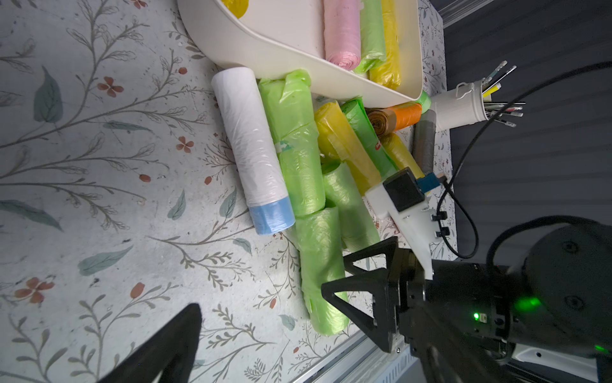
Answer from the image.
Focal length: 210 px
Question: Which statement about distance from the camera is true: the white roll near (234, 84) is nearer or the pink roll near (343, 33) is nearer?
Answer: the white roll is nearer

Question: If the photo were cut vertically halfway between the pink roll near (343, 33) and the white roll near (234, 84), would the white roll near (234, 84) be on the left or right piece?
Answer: left

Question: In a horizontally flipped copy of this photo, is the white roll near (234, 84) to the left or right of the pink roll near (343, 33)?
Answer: right

